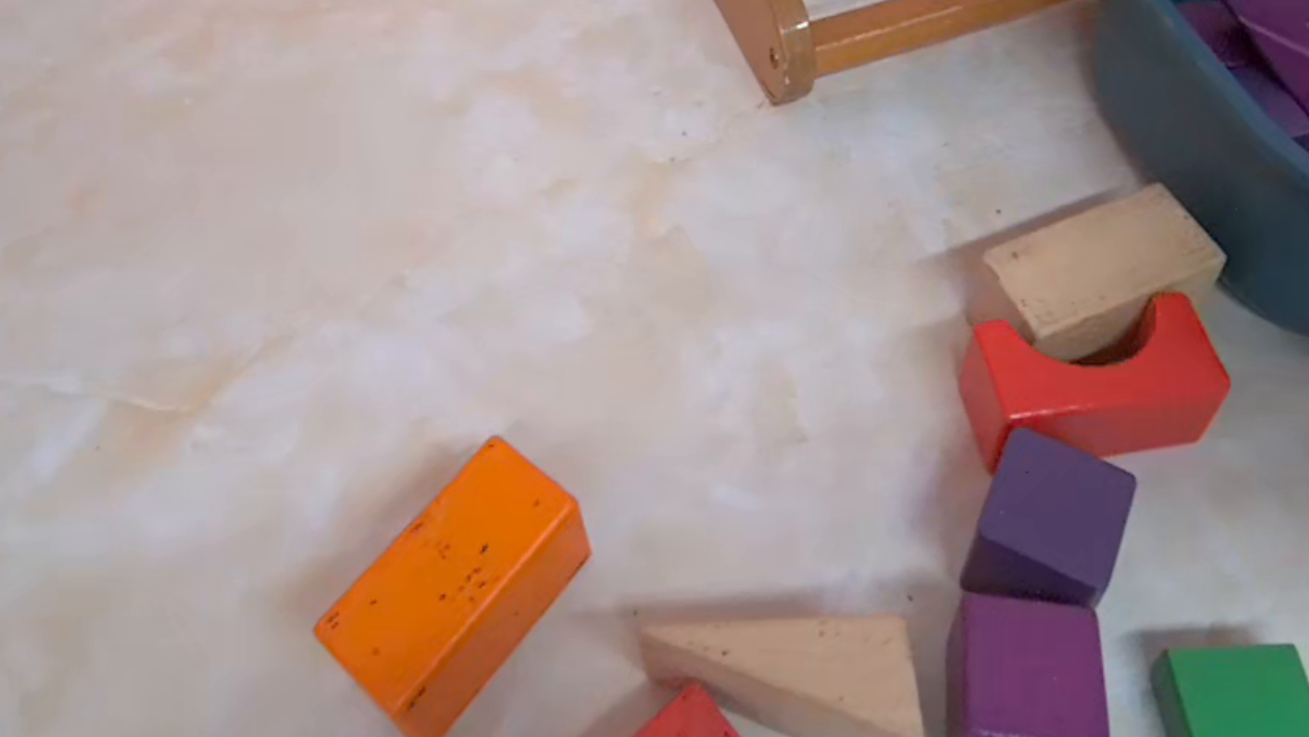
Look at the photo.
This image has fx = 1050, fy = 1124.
Question: When shrinking the frame from the left edge only, which survives the crop longest, the purple brick located at (1024, 648) or the orange block located at (451, 595)?
Answer: the purple brick

Question: One statement says the purple brick located at (1024, 648) is right of the image centre; another says it is left. Which should be accepted, the second or the first?
Answer: the first

Question: Would turning the camera left reduce the error in centring the orange block located at (451, 595)?
Answer: yes

